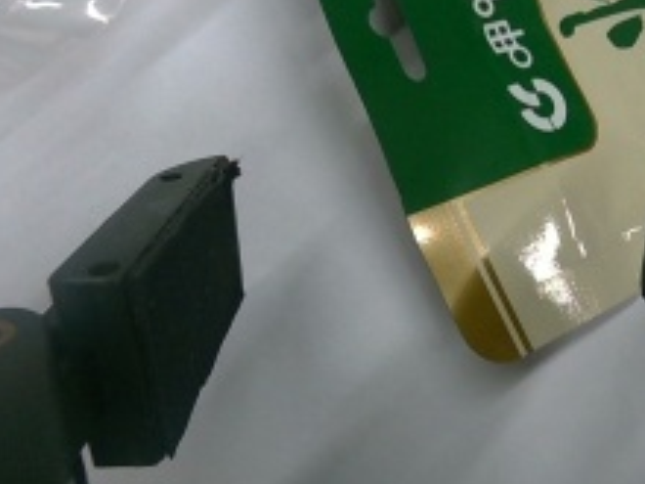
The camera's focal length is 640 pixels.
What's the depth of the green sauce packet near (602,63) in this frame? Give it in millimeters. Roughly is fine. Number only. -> 127
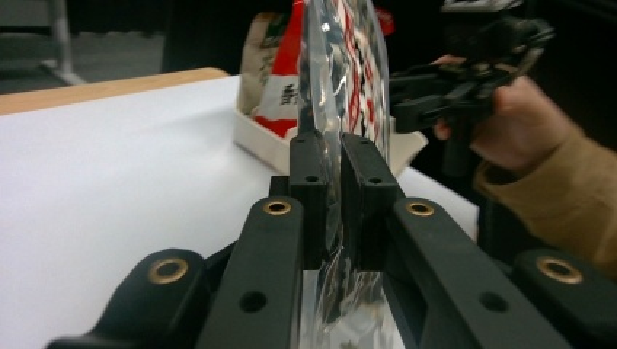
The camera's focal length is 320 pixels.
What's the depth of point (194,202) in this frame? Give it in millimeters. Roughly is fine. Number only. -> 324
